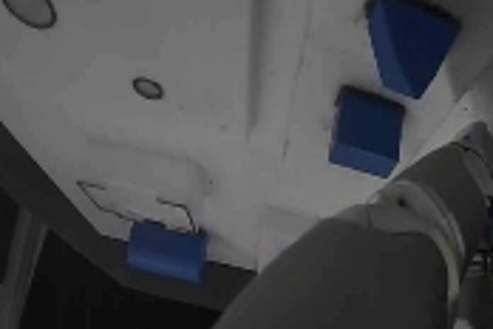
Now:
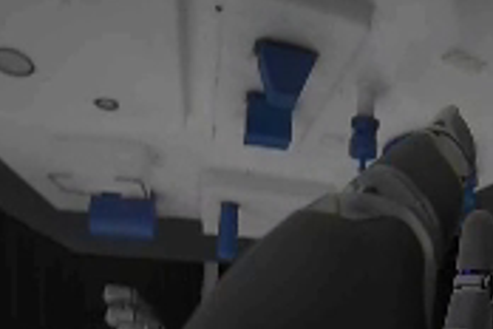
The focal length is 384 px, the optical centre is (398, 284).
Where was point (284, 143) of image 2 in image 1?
[386, 167]
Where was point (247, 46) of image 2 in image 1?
[358, 0]
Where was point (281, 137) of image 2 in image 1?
[384, 157]
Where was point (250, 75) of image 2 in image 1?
[354, 52]
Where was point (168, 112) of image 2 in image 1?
[228, 110]
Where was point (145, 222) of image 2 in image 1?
[192, 263]
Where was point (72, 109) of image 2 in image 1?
[105, 91]
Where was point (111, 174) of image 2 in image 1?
[153, 194]
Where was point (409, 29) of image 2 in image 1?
out of view
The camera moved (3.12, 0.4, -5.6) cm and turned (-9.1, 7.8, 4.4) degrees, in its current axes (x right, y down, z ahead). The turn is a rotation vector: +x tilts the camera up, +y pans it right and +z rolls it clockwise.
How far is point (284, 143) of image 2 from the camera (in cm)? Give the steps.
Match in image 1: (386, 167)
Lens distortion: too large to triangulate
Depth: about 17.2 cm
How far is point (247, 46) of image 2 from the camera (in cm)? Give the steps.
Match in image 1: (358, 0)
Lens distortion: too large to triangulate
Depth: about 13.0 cm
